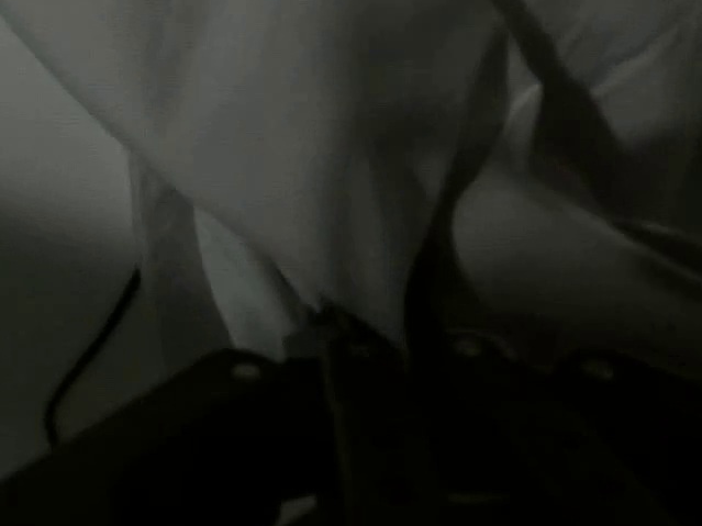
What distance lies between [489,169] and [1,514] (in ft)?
0.352

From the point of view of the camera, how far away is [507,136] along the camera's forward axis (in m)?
0.160

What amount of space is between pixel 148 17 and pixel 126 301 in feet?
0.568

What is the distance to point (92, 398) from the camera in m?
0.331

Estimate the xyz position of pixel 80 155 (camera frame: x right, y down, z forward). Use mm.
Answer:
(-99, -40, 284)

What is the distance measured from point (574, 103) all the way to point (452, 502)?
10.2 centimetres

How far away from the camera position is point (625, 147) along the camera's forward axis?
0.567 feet

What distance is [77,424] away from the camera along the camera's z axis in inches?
13.20

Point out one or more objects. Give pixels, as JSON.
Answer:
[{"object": "cloth", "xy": [266, 59]}]

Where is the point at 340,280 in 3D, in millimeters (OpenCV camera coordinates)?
(-2, 3, 149)

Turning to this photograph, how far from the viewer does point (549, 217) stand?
158mm

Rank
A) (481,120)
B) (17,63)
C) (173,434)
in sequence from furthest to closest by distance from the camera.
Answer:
(17,63), (481,120), (173,434)

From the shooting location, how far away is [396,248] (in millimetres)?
151

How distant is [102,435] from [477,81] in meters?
0.100

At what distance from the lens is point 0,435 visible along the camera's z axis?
33.3cm

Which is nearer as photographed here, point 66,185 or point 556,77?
point 556,77

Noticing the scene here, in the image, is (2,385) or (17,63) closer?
(17,63)

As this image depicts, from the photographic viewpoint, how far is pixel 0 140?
27.7 centimetres
